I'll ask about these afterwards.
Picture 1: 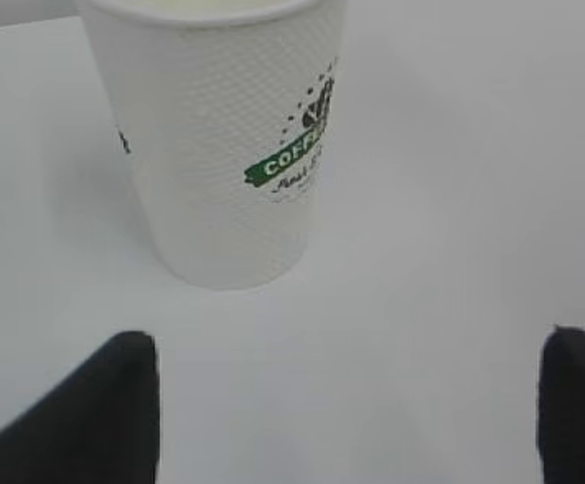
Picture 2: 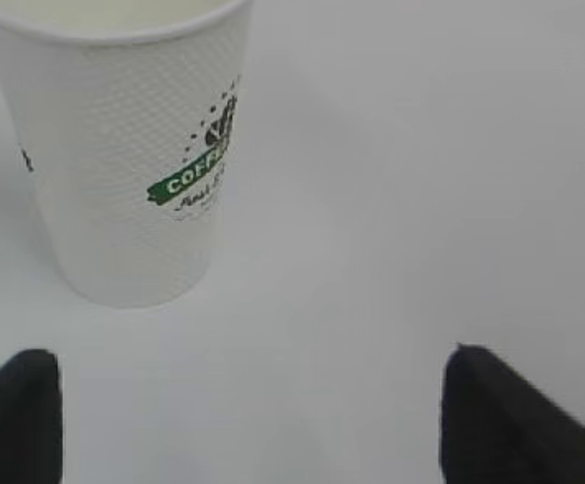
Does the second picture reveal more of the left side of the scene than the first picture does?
no
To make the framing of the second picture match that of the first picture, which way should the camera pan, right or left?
left
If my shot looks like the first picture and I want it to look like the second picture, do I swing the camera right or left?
right
